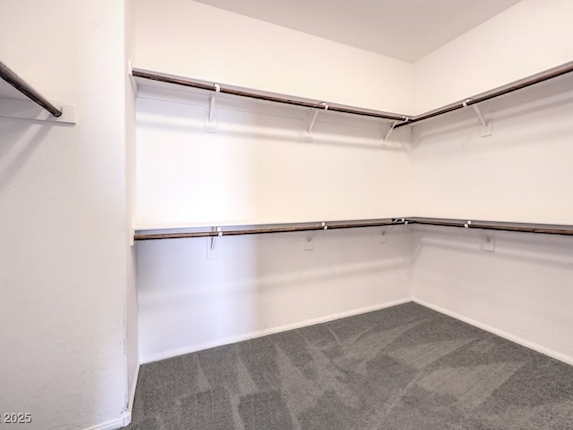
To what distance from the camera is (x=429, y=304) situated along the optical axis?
2.81 metres

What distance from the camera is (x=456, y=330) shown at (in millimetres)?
2289

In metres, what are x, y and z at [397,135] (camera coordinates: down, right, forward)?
(-0.84, 1.19, 2.87)

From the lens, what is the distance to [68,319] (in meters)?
1.33

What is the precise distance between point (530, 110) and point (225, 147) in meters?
2.30

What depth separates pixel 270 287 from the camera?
2.34 m

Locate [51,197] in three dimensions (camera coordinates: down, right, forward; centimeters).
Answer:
(-8, -105, 128)

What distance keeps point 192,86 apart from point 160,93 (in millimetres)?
322

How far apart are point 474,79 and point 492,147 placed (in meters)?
0.63

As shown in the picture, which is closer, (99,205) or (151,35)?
(99,205)

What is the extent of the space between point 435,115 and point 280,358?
2.34 metres

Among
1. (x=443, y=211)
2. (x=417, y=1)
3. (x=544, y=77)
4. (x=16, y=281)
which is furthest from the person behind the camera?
(x=443, y=211)

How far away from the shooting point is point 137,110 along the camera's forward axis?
1886mm

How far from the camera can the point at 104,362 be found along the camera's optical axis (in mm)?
1388

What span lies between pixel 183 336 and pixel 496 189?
2731 mm

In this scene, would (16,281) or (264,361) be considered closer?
(16,281)

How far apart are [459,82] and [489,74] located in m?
0.26

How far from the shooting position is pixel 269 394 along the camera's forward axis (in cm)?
160

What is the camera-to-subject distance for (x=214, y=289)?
215 centimetres

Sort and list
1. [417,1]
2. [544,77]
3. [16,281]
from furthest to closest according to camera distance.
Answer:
[417,1], [544,77], [16,281]

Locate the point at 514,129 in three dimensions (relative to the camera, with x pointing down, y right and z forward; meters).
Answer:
(-0.66, 1.78, 2.07)

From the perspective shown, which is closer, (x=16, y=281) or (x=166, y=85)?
(x=16, y=281)

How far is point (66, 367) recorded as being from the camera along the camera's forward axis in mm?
1327
